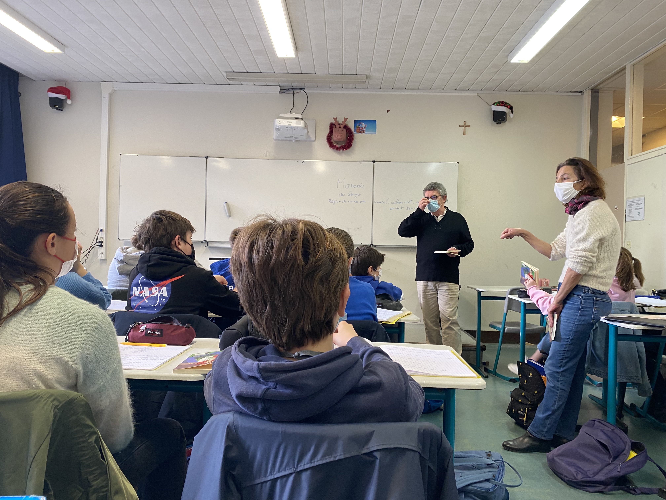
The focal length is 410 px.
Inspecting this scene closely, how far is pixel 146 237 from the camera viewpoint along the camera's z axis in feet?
6.52

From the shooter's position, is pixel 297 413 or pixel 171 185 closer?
pixel 297 413

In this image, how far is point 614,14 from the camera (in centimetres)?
302

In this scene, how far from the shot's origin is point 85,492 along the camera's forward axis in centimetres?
72

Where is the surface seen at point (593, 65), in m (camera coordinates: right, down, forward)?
(2.44, -1.73, 3.85)

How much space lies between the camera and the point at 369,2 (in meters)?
2.90

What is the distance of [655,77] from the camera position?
12.5 ft

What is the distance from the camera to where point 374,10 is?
2.99 metres

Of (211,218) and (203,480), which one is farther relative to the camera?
(211,218)

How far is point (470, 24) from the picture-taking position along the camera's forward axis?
315 cm

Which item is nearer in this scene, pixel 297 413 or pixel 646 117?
pixel 297 413

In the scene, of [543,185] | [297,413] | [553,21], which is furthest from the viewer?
[543,185]

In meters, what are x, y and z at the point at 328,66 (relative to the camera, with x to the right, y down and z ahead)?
(-0.04, -1.76, 3.96)

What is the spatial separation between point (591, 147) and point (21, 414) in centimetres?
524

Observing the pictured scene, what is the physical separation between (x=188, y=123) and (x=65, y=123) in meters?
1.36

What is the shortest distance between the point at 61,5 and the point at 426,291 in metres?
3.66

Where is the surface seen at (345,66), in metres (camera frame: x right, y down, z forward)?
(0.12, -1.76, 3.94)

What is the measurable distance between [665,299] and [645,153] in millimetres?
1476

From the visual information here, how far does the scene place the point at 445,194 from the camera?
3.70 m

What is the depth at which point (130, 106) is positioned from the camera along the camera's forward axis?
4.55 meters

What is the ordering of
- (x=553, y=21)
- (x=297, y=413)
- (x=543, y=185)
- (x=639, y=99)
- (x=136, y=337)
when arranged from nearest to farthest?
1. (x=297, y=413)
2. (x=136, y=337)
3. (x=553, y=21)
4. (x=639, y=99)
5. (x=543, y=185)

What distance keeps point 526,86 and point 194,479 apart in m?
4.82

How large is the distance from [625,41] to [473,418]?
10.8 ft
